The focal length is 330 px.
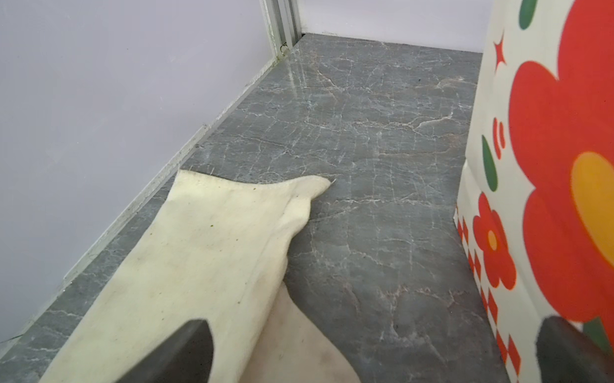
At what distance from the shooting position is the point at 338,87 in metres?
0.35

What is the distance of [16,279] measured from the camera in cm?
27.3

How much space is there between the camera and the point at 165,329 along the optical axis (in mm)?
215

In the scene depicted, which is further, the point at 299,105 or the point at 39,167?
the point at 299,105

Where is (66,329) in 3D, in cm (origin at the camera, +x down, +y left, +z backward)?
(7.4, 13.8, -23.8)

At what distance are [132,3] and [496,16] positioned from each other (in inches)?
11.28

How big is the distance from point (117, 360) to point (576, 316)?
0.712 ft

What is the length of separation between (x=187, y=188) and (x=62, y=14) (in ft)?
0.45

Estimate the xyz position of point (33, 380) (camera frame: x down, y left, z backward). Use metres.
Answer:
(0.092, 0.143, -0.223)

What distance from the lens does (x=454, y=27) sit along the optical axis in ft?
1.22

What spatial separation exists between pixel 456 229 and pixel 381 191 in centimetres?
6.2

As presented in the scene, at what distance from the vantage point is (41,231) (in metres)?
0.28

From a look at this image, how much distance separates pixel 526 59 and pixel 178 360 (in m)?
0.13

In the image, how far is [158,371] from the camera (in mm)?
84

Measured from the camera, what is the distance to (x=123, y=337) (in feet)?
0.71

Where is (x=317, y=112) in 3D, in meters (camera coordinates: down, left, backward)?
(-0.075, -0.013, -0.332)

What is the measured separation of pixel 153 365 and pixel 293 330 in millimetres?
113

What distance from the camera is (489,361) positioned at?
17.0 centimetres

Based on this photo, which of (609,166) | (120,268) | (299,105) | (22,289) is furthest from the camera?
(299,105)

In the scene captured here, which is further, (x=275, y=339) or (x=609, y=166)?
(x=275, y=339)

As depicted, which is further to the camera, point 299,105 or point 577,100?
point 299,105

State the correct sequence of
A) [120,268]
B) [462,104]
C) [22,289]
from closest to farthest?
[120,268] < [22,289] < [462,104]

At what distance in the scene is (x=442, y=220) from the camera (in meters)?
0.23
